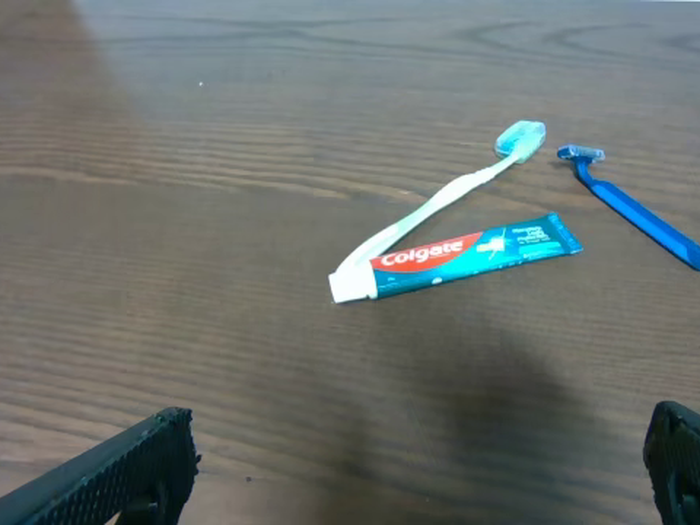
**Quick check: width of the toothpaste? [mm] Number only.**
22

**Guess the length of the toothpaste. [mm] Number only.**
143

**Need the closer of the toothpaste and the blue disposable razor to the camera.**
toothpaste

